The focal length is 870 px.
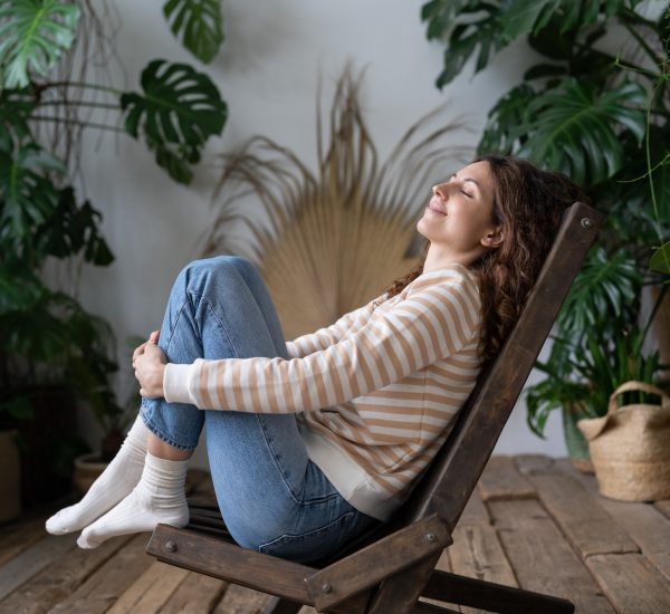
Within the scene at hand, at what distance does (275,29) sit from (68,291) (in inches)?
52.5

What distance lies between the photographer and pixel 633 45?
3.32 meters

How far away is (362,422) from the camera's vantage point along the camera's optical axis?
1366 millimetres

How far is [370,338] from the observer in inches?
49.3

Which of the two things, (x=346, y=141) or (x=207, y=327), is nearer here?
(x=207, y=327)

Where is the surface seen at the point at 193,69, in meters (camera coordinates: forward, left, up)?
(3.10, 0.50, 0.85)

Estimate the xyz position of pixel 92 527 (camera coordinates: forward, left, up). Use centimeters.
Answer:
(140, 39, -35)

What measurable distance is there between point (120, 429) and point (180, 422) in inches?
73.7

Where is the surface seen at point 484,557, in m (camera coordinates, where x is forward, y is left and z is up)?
(2.17, -0.37, -0.62)

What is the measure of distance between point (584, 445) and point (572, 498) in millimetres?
395

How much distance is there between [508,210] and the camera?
1441mm

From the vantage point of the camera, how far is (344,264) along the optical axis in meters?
3.35

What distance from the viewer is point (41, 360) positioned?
2.69m

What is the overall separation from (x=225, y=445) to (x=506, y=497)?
1676mm

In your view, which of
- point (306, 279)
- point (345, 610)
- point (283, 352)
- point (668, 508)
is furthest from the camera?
point (306, 279)

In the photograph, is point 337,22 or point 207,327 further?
point 337,22

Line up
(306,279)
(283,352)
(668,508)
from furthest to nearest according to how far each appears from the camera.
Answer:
(306,279) → (668,508) → (283,352)

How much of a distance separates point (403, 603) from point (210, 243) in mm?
2406

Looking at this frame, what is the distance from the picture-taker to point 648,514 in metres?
2.50

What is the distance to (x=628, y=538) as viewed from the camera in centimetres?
224

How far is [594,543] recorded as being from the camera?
221 cm

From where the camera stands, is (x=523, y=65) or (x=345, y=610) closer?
(x=345, y=610)

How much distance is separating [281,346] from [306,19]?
225cm
